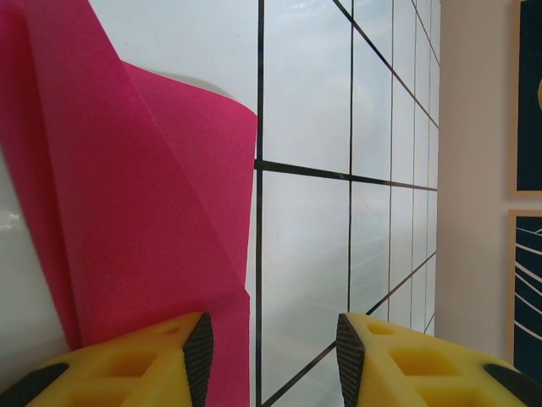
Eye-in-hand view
Operator: I want to know how far the surface at x=258, y=274 is from the camera. (in mm) Digits only.
Robot: 134
Operator: Which one's further back, the surface at x=412, y=268 or the paper located at x=135, y=203?
Robot: surface at x=412, y=268
Operator: between the surface at x=317, y=274 and the surface at x=361, y=229 which is further from camera
Robot: surface at x=361, y=229
Operator: What is the depth value of the surface at x=130, y=392, in mm? Digits only.
Robot: 58
Operator: I want to know how far the surface at x=389, y=242 is from the camera. (in mm) Digits only.
Robot: 299
Operator: what's the real distance the surface at x=317, y=274 to the paper located at x=135, y=203
(in mm) Digits only.
Robot: 118
